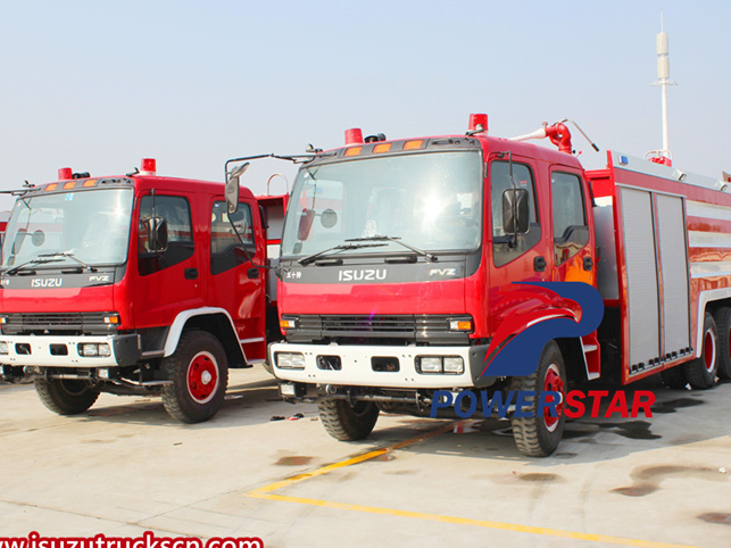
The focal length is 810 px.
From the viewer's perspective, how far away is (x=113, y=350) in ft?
27.1

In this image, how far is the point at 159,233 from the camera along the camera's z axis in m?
8.56

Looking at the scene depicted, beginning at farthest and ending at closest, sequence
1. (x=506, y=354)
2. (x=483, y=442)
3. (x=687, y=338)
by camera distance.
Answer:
1. (x=687, y=338)
2. (x=483, y=442)
3. (x=506, y=354)

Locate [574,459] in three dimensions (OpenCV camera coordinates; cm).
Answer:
(174, 155, 673)

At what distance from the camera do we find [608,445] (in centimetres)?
725

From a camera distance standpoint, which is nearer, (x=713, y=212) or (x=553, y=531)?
(x=553, y=531)

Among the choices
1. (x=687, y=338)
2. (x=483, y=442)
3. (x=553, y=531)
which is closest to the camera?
(x=553, y=531)

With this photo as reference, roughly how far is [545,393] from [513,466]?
0.65 metres

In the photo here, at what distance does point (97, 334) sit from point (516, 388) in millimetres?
4485

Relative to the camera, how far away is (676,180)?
961 centimetres

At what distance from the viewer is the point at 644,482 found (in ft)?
19.5

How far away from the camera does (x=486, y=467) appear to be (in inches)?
261

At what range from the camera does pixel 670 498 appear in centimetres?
552

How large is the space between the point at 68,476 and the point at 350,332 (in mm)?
2676

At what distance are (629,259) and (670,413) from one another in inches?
73.7

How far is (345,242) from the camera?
668cm

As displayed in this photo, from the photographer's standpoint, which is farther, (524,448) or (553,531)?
(524,448)

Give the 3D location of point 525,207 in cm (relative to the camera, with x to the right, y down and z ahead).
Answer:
(123, -51, 618)

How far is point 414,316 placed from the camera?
20.6 ft

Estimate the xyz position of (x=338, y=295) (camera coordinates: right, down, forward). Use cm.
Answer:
(-22, 17, 660)

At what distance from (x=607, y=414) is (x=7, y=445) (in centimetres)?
630

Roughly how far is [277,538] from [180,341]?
14.3ft

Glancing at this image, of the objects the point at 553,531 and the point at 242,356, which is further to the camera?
the point at 242,356
